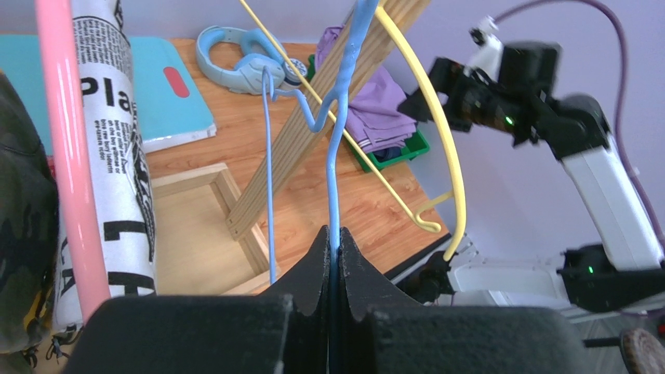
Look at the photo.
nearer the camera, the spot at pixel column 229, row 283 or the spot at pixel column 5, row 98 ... the spot at pixel column 5, row 98
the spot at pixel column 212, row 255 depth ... 59 centimetres
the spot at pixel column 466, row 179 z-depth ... 92 centimetres
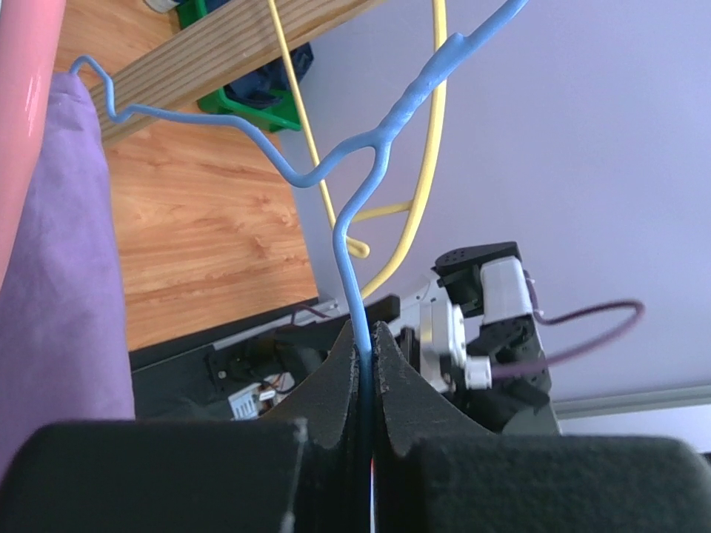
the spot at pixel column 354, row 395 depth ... 9 centimetres
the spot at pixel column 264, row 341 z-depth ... 74 centimetres
